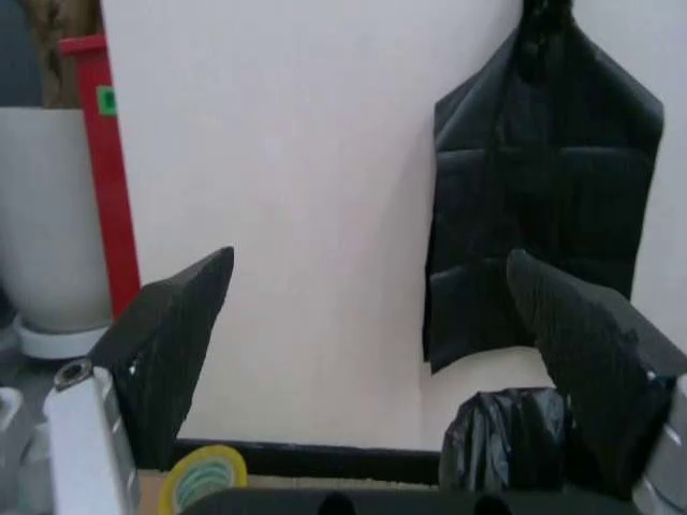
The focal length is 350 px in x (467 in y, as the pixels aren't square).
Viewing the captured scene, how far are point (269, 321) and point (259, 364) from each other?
0.067 meters

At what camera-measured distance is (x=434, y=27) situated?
1.516 ft

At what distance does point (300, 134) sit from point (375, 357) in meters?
0.296

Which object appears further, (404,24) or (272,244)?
(272,244)

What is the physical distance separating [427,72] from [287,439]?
1.694ft

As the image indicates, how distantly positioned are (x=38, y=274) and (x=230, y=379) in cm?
53.3

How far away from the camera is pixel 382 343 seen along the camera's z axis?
577 millimetres

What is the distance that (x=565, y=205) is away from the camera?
18.72 inches

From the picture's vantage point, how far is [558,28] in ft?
1.413

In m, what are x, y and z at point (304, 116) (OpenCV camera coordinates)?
(-0.054, -0.155, 0.501)

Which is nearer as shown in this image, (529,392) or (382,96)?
(529,392)

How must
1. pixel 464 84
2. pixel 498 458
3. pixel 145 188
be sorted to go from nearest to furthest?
pixel 498 458 → pixel 464 84 → pixel 145 188

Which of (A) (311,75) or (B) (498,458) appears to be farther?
(A) (311,75)

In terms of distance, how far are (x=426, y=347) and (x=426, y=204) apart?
6.22 inches

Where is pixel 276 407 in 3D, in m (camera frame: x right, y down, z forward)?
(-0.117, 0.198, 0.621)

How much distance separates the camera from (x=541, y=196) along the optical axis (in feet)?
1.559

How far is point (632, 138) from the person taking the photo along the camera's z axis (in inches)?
17.60

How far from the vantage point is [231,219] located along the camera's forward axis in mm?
546

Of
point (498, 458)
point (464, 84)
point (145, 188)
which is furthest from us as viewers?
point (145, 188)

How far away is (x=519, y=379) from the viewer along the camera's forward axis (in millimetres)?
579

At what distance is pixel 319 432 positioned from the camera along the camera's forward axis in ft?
2.057

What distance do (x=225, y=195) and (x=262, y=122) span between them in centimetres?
10.3

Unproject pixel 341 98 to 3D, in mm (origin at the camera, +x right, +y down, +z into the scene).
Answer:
(0, -172, 492)
